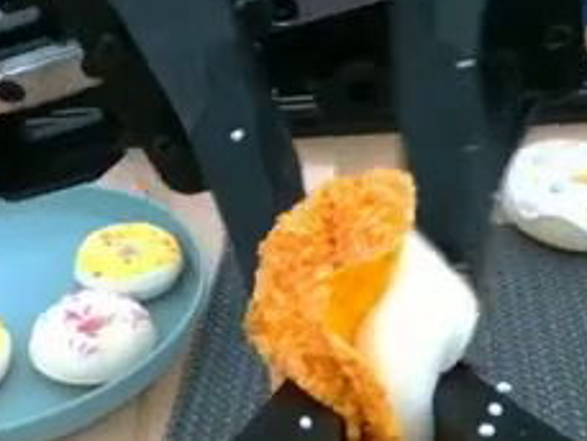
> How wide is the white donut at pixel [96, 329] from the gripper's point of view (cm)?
4.6
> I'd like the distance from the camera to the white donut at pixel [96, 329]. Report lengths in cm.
32.5
